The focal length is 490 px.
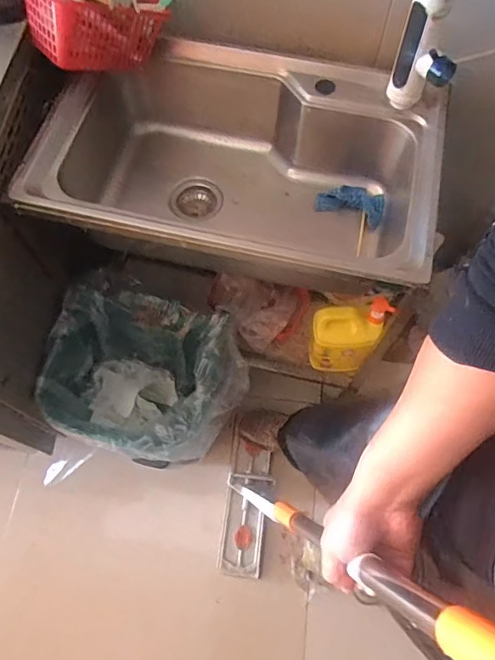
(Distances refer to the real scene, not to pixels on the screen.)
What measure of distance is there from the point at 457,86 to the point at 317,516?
103.5 cm

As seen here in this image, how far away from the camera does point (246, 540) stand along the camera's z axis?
126.4 centimetres

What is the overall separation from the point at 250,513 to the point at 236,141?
0.914m

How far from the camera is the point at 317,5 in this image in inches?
36.65

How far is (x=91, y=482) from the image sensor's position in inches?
61.85

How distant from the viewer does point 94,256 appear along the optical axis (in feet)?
3.578

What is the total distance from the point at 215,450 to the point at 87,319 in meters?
0.498

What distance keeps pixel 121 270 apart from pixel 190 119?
0.380 m

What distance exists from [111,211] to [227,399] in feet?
1.456

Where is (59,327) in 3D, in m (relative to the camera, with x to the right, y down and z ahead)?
(-0.399, -0.005, 1.052)

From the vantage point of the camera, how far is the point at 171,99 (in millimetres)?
1091

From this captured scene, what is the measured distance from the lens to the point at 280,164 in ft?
3.423

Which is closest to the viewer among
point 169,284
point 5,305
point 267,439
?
point 5,305

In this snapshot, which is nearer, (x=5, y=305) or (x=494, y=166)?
(x=5, y=305)

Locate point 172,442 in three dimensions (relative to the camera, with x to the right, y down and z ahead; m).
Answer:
(-0.144, 0.218, 0.954)

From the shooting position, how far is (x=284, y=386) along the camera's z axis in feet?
4.727

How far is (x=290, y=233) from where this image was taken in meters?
1.037

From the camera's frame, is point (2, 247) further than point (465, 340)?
Yes

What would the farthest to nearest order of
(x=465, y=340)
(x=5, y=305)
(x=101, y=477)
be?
(x=101, y=477) > (x=5, y=305) > (x=465, y=340)

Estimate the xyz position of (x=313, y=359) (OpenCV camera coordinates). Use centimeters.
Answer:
(15.1, 6.8, 112.8)

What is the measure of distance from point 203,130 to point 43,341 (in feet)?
1.926

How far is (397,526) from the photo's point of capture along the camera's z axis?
447 mm
